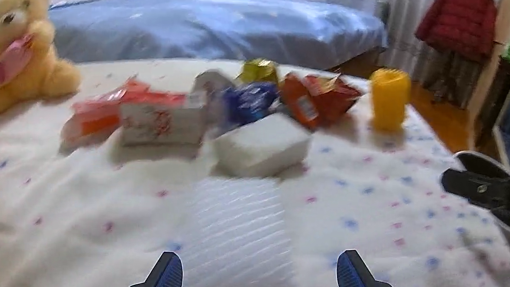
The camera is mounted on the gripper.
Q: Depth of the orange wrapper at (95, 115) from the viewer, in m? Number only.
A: 0.291
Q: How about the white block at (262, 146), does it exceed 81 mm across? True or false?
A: false
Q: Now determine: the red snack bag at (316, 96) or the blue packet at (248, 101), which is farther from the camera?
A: red snack bag
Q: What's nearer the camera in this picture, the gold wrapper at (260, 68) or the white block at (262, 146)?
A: white block
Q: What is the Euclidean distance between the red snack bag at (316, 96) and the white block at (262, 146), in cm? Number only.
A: 14.7
